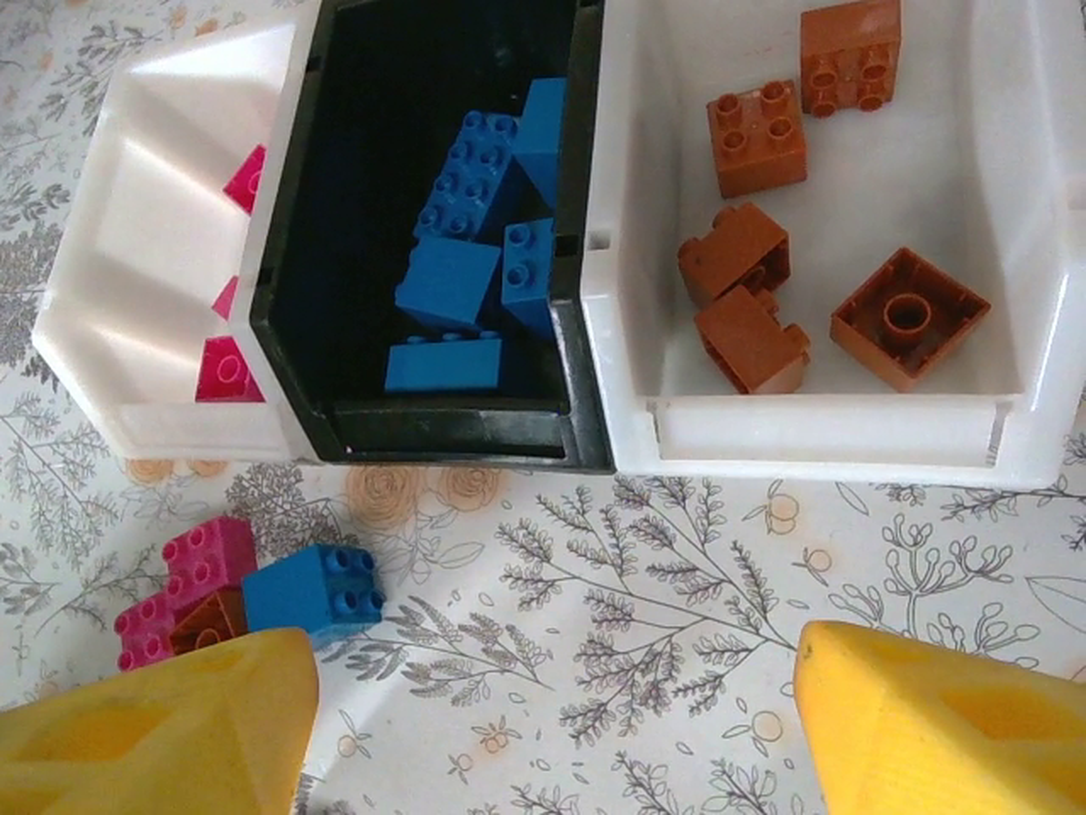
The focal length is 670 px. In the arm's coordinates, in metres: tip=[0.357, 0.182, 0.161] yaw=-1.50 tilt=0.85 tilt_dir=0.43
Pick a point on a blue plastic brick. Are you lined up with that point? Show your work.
Blue plastic brick: pixel (530, 241)
Where the gripper would land, going straight down: (716, 645)
Error right in the image ≈ -0.043 m
Error up in the image ≈ 0.136 m
Image right, in the arm's axes = (cos(yaw), sin(yaw)) = (cos(-1.50), sin(-1.50)) = (0.071, -0.997)
Image up, in the arm's axes = (-sin(yaw), cos(yaw)) = (0.997, 0.071)
Move = error right · image right + error up · image up = -0.043 · (0.071, -0.997) + 0.136 · (0.997, 0.071) = (0.133, 0.053) m
Goal = tip + move = (0.357, 0.182) + (0.133, 0.053) = (0.490, 0.235) m
Length of the move = √(0.133² + 0.053²) = 0.143 m
Lined up (within 0.02 m)? 0.143 ≥ 0.02, so no
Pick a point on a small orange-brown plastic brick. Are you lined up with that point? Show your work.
Small orange-brown plastic brick: pixel (910, 314)
Where the gripper would land, going straight down: (716, 645)
Error right in the image ≈ 0.074 m
Error up in the image ≈ 0.097 m
Image right, in the arm's axes = (cos(yaw), sin(yaw)) = (cos(-1.50), sin(-1.50)) = (0.071, -0.997)
Image up, in the arm's axes = (-sin(yaw), cos(yaw)) = (0.997, 0.071)
Move = error right · image right + error up · image up = 0.074 · (0.071, -0.997) + 0.097 · (0.997, 0.071) = (0.102, -0.067) m
Goal = tip + move = (0.357, 0.182) + (0.102, -0.067) = (0.459, 0.115) m
Length of the move = √(0.102² + (-0.067)²) = 0.122 m
Lined up (within 0.02 m)? 0.122 ≥ 0.02, so no
